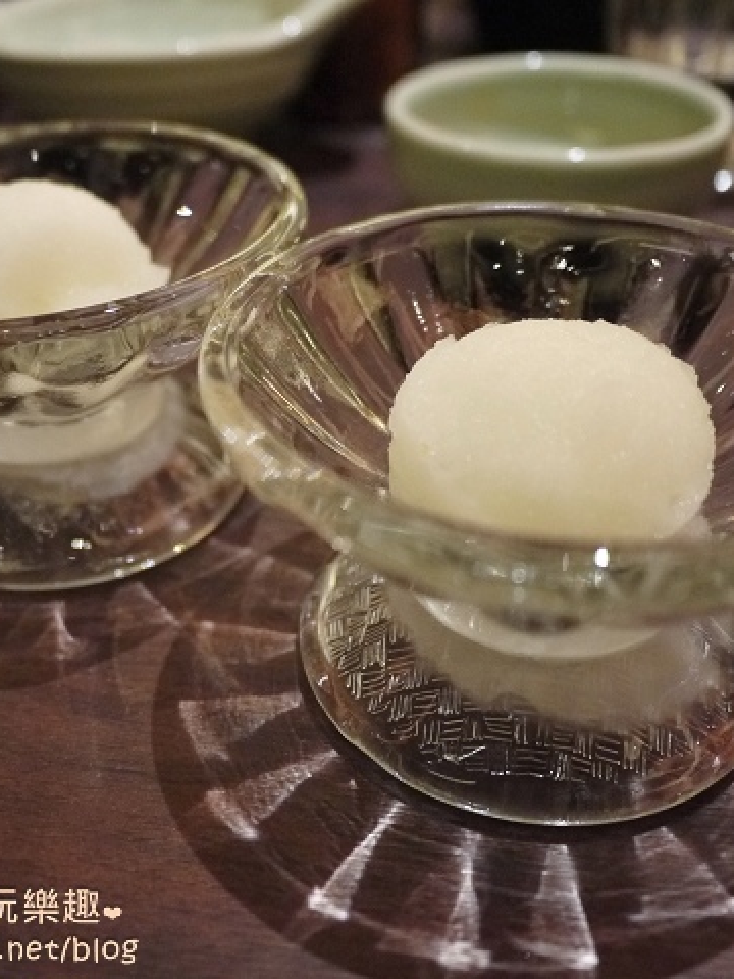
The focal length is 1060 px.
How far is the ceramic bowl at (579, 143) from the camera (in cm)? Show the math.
Endpoints: (382, 113), (733, 128)
True span ≈ 10.8 cm
Span in the image = √((733 − 382)² + (128 − 113)²) = 351 px
Depth = focal length × true span ÷ span in the image = 1060 × 10.8 ÷ 351 = 32.6 cm
